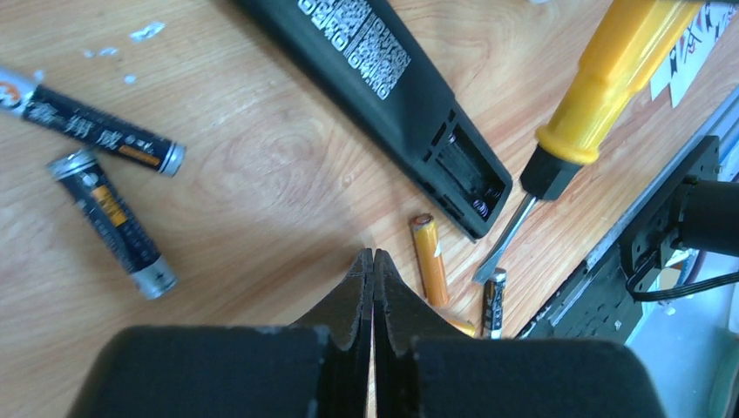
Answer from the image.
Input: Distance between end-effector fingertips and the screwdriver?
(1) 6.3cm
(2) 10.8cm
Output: 2
